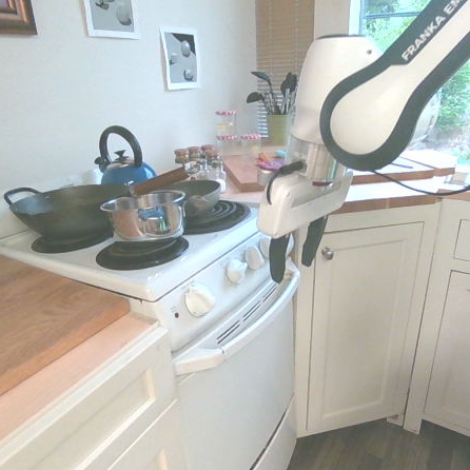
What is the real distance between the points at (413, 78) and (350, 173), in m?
0.257
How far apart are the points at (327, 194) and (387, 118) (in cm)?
22.5
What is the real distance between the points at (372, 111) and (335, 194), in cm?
24.7
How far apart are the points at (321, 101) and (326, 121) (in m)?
0.085
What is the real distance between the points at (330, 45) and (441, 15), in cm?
15.0
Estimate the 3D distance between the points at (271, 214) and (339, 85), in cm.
18.2
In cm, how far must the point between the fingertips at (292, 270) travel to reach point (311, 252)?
4.7
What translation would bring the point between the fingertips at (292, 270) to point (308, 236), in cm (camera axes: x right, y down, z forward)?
2.8, -5.5, 1.0
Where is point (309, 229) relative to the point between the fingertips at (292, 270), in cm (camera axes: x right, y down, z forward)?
2.8, -6.7, 0.4
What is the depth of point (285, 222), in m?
0.562
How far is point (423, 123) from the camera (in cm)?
45.8
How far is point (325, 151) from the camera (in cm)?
54.6
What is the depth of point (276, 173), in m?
0.530
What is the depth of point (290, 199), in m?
0.550
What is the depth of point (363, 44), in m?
0.495
